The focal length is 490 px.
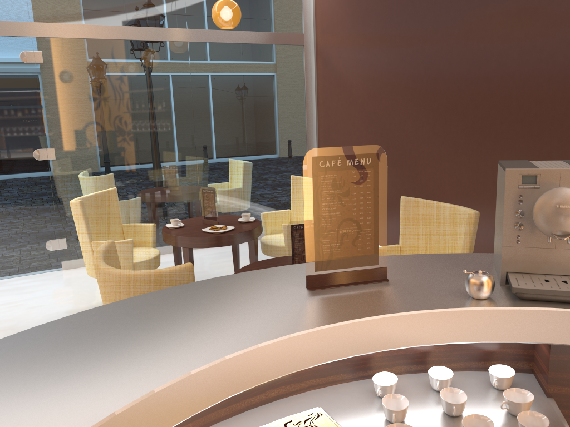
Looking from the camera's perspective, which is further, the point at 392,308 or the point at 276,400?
the point at 276,400

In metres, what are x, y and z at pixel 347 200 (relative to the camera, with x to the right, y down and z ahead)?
(0.18, -0.04, 1.45)

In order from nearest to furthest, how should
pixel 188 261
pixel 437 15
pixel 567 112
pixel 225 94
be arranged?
pixel 567 112
pixel 188 261
pixel 437 15
pixel 225 94

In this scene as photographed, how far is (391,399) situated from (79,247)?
5009 millimetres

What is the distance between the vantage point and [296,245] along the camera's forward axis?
2848mm

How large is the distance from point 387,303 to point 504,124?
2.98 metres

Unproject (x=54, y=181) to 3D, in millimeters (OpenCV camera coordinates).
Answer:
(-2503, -348, 5369)

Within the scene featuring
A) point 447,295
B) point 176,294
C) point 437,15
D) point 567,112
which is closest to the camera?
point 447,295

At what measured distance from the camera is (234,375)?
42.8 inches

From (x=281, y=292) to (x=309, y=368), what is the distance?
0.76 ft

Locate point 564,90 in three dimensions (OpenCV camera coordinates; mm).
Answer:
(1816, -802, 3211)

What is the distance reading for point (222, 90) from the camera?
6045 mm

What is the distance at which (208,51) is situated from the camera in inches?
232

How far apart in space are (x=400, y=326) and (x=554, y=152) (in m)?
2.66

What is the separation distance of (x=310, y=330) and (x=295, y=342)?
0.15ft

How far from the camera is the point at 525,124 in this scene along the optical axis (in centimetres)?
358

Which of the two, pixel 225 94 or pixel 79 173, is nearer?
pixel 79 173

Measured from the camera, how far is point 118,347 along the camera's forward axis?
113 centimetres

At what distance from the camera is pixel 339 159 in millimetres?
1421

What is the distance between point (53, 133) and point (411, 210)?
392cm

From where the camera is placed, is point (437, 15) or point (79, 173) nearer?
point (437, 15)

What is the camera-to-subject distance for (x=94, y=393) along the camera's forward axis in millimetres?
944

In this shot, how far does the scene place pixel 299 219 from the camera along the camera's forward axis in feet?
16.3
